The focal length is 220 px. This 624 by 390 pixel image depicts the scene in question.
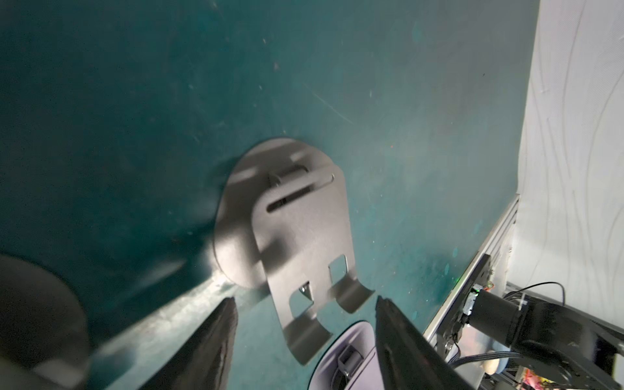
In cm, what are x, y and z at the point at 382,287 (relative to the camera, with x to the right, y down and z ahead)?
(7.2, 9.0, 21.2)

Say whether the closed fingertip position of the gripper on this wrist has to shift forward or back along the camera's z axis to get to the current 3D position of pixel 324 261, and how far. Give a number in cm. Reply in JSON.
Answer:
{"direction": "forward", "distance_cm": 2.9}

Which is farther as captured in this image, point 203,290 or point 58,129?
point 203,290

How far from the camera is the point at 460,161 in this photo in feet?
0.886

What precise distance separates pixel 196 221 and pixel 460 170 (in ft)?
0.988

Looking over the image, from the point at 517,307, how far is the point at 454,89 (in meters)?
0.345

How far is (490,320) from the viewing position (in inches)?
13.68

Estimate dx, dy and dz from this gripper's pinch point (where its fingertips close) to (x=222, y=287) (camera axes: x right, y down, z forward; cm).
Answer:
(-4.4, -0.3, 1.7)

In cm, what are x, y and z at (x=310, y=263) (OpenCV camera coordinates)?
(0.1, 3.8, 11.8)

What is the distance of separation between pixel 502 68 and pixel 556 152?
289mm

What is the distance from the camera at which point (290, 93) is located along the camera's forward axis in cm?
11.6

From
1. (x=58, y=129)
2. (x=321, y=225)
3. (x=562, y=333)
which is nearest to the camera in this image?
(x=58, y=129)

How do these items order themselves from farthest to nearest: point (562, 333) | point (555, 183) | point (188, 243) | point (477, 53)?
point (555, 183)
point (562, 333)
point (477, 53)
point (188, 243)

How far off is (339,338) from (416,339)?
0.137 m

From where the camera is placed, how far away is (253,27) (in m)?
0.099

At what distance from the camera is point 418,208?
227mm

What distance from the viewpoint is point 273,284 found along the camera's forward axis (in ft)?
0.344

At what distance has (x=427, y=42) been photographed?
18.2cm

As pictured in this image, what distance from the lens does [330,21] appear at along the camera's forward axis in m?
0.122

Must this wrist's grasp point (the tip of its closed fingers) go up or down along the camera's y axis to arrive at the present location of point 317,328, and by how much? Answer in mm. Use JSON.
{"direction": "down", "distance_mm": 22}

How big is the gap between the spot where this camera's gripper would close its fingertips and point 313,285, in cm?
2.6

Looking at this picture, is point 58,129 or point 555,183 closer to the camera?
point 58,129

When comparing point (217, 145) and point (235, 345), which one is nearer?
point (217, 145)

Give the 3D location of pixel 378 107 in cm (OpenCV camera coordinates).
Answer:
(5.1, -5.5, 16.0)

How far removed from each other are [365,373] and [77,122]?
0.780 feet

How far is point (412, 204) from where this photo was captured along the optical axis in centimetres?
21.8

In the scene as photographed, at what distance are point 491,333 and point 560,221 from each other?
336 mm
